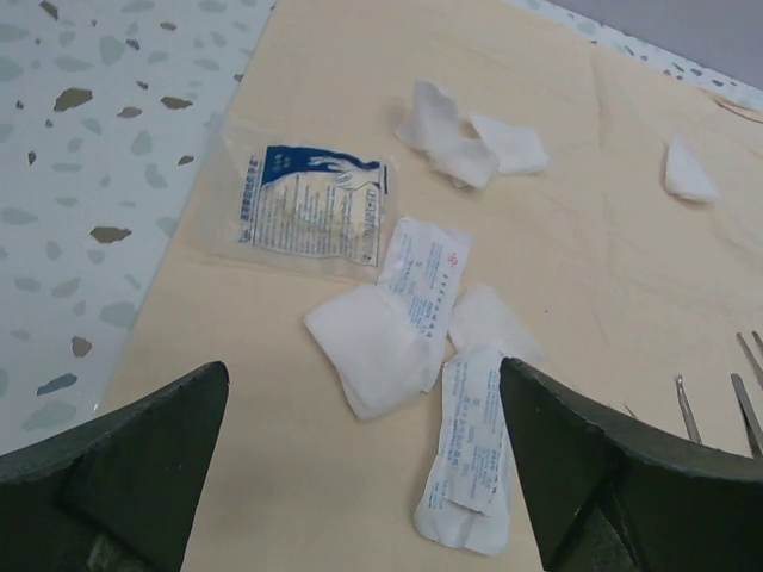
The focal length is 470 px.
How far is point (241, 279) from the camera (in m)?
0.264
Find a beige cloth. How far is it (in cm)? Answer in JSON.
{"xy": [634, 285], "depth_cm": 36.1}
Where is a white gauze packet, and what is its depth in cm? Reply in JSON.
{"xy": [461, 513], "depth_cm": 24.0}
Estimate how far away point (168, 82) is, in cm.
30.8
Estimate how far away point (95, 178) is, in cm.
26.4
